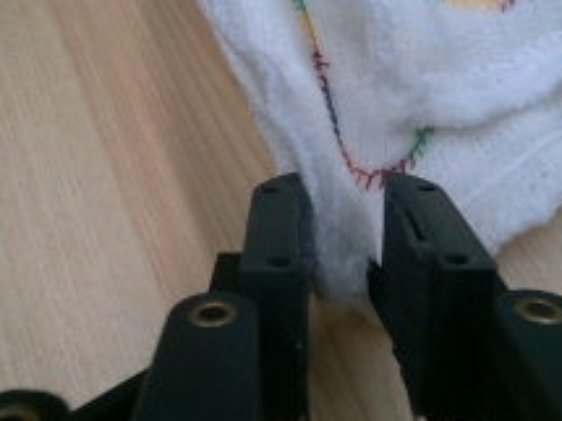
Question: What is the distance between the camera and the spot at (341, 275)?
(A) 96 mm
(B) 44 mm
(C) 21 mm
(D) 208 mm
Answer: A

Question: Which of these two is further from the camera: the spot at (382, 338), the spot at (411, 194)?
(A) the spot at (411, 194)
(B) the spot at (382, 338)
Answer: B

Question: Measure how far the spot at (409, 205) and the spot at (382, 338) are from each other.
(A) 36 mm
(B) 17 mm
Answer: A

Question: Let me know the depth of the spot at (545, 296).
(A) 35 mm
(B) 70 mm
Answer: B

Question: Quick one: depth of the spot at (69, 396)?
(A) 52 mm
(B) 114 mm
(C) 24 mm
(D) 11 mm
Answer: B

